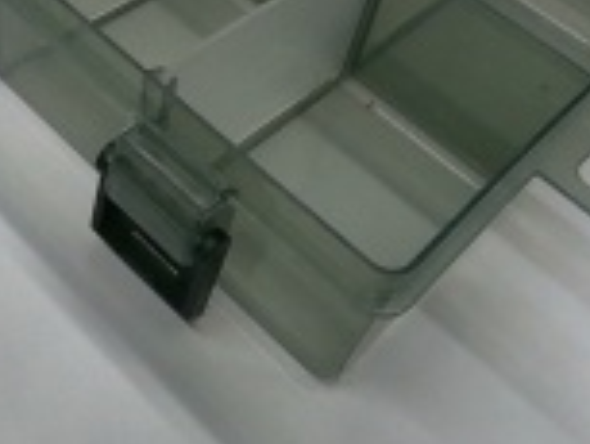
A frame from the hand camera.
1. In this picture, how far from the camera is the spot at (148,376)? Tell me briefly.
That's 0.149 m.
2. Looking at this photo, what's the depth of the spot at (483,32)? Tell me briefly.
Close to 0.164 m.
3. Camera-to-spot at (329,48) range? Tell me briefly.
Approximately 0.179 m.
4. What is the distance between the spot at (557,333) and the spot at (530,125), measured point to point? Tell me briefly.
I get 0.042 m.
